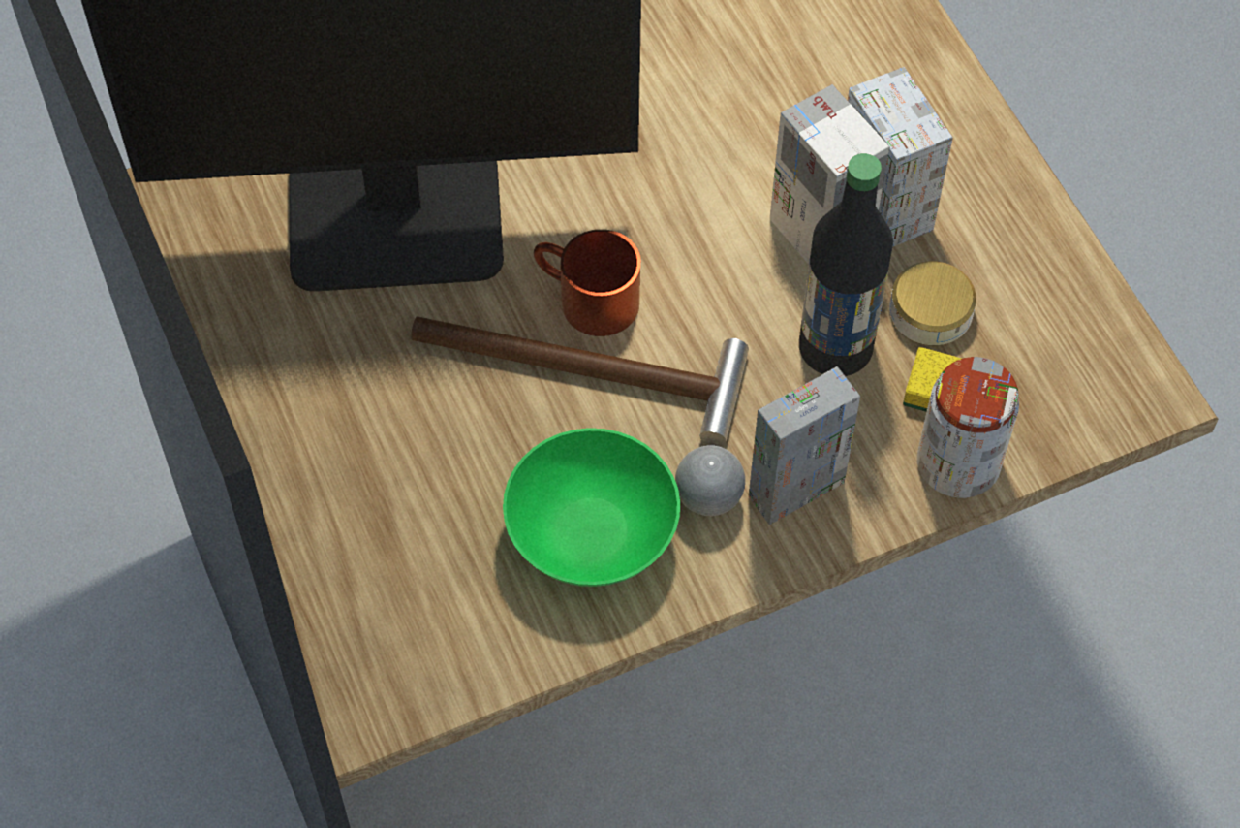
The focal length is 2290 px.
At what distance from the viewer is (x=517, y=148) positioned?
7.559 feet

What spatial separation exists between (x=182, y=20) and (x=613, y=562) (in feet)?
2.114

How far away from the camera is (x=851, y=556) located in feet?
7.227

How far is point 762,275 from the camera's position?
2.366m

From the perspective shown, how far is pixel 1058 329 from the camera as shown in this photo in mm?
2335

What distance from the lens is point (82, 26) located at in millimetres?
3578

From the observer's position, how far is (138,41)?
2119mm

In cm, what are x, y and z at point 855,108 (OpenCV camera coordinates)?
(23.6, -30.5, 229.3)

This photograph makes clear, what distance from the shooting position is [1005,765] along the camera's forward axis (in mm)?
2963

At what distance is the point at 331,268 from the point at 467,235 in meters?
0.144

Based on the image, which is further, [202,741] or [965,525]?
[202,741]

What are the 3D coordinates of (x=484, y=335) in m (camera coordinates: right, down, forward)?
(-0.135, -0.078, 2.297)

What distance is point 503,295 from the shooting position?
235.3 cm

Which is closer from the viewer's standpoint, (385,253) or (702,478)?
(702,478)

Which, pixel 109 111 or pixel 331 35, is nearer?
pixel 331 35

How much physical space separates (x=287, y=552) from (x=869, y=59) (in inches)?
33.32

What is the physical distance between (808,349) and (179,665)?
1138 mm
